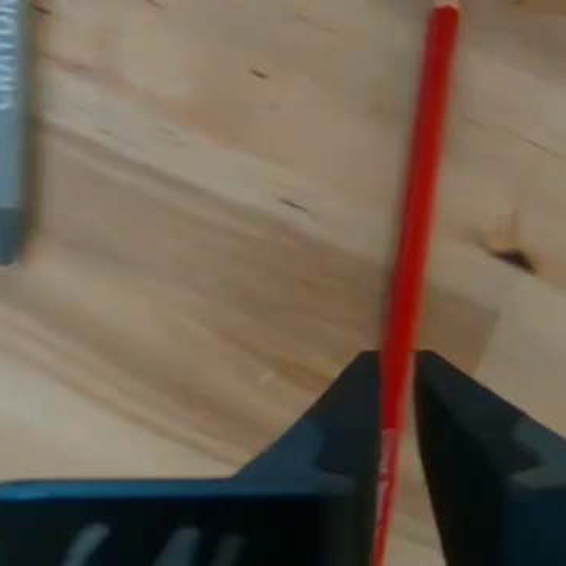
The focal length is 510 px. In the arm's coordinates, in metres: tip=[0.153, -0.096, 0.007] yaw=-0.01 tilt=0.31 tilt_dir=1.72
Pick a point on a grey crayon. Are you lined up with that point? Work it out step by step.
Grey crayon: pixel (10, 175)
Where the gripper would land: (399, 351)
Offset right in the image ≈ -0.099 m
Offset up in the image ≈ 0.045 m
Image right, in the arm's axes = (cos(yaw), sin(yaw)) = (cos(-0.01), sin(-0.01)) = (1.000, -0.010)
Image up, in the arm's axes = (-sin(yaw), cos(yaw)) = (0.010, 1.000)
Move = offset right × image right + offset up × image up = -0.099 × (1.000, -0.010) + 0.045 × (0.010, 1.000) = (-0.099, 0.046) m
Goal = tip + move = (0.153, -0.096) + (-0.099, 0.046) = (0.054, -0.050) m
Distance to move = √((-0.099)² + 0.046²) = 0.109 m
Lined up (within 0.02 m)? 0.109 ≥ 0.02, so no
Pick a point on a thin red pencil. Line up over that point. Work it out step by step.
Thin red pencil: pixel (441, 41)
Where the gripper would land: (399, 351)
Offset right in the image ≈ 0.009 m
Offset up in the image ≈ 0.077 m
Image right, in the arm's axes = (cos(yaw), sin(yaw)) = (cos(-0.01), sin(-0.01)) = (1.000, -0.010)
Image up, in the arm's axes = (-sin(yaw), cos(yaw)) = (0.010, 1.000)
Move = offset right × image right + offset up × image up = 0.009 × (1.000, -0.010) + 0.077 × (0.010, 1.000) = (0.010, 0.077) m
Goal = tip + move = (0.153, -0.096) + (0.010, 0.077) = (0.163, -0.019) m
Distance to move = √(0.010² + 0.077²) = 0.078 m
Already lined up (within 0.02 m)? 0.078 ≥ 0.02, so no
